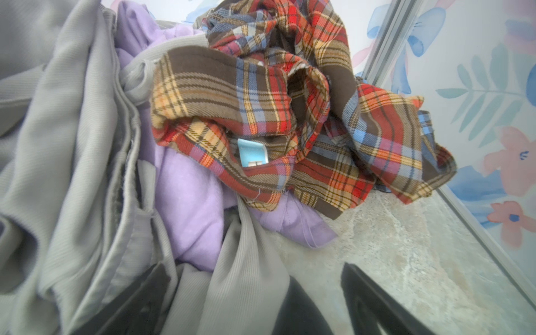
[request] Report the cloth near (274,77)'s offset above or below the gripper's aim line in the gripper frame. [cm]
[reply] 8.0 centimetres up
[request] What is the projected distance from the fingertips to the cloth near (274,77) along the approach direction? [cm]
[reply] 9.7 centimetres
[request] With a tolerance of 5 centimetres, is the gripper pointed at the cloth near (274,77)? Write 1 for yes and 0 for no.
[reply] 0
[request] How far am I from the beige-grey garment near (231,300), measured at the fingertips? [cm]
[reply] 1.4 centimetres
